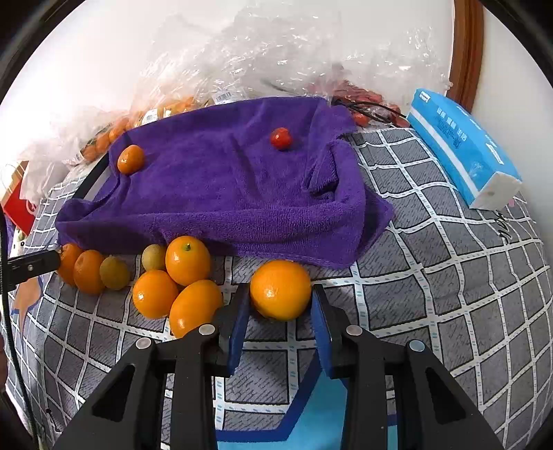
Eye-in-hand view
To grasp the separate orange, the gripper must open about 1.2 inches.
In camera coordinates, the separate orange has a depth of 4.0 inches.
